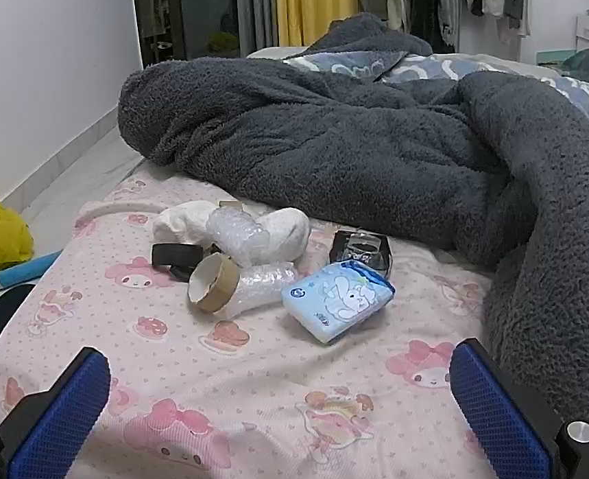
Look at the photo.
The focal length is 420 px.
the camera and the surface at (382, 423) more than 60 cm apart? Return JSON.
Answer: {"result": false}
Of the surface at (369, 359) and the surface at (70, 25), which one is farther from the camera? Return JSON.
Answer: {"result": "surface at (70, 25)"}
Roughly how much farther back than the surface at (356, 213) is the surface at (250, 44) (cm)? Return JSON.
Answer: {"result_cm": 156.3}
